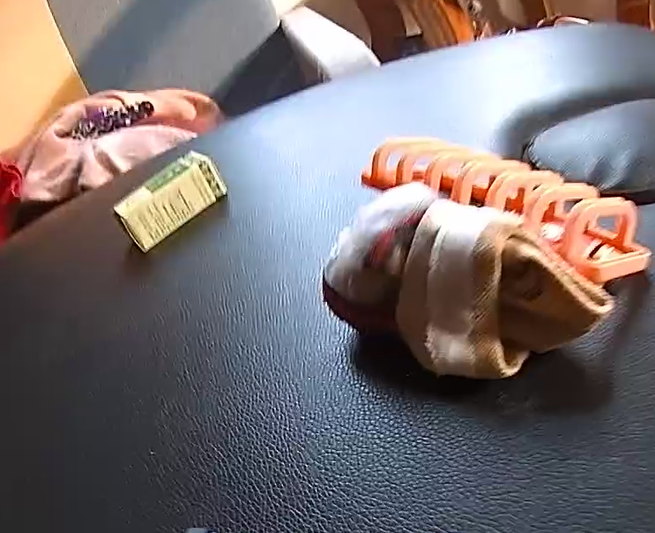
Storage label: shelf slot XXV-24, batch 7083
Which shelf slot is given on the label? The label gives shelf slot XXV-24.
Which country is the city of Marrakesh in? Marrakesh is in Morocco.
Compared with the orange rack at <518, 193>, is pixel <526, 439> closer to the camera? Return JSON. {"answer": true}
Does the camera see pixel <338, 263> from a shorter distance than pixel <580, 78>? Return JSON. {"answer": true}
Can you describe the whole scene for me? A black, padded surface with a leathery texture fills most of the view. On it are a rolled-up bundle of tan and white fabric, an orange rack with a row of loops, and a small pale green box. Pink cloth and other items can be seen in the background.
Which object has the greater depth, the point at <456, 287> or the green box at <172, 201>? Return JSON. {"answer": "green box"}
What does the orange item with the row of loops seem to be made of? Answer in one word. Plastic
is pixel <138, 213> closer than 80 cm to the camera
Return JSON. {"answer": true}
